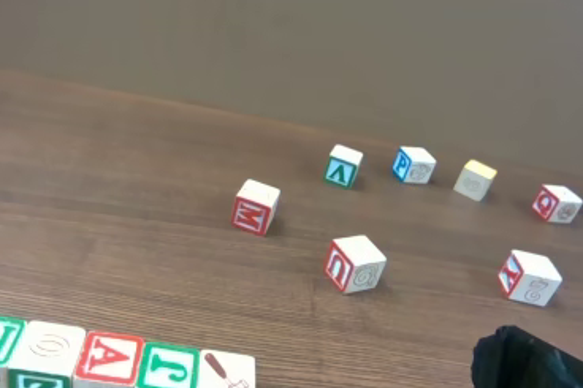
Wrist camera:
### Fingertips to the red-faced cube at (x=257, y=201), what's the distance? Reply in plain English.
Approximately 12.3 in.

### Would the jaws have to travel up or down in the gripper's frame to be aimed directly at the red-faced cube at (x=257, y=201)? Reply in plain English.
Move the gripper down.

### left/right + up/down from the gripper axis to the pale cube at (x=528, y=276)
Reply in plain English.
Move 8.7 in right and 6.8 in down.

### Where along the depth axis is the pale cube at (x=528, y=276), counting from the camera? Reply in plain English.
Roughly 15.4 in from the viewpoint.

